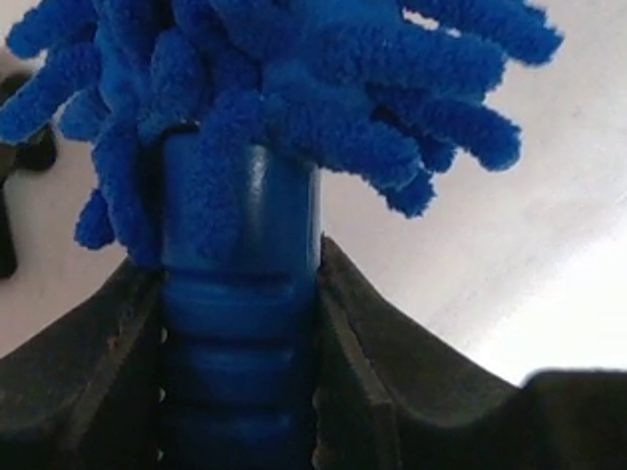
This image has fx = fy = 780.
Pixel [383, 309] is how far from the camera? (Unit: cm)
about 10.7 cm
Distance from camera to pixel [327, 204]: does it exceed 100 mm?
yes
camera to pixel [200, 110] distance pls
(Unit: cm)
about 10.6 cm
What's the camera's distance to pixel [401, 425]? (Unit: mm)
about 64 mm
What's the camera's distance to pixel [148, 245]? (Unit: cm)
about 11.5 cm
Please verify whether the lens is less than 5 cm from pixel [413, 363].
no
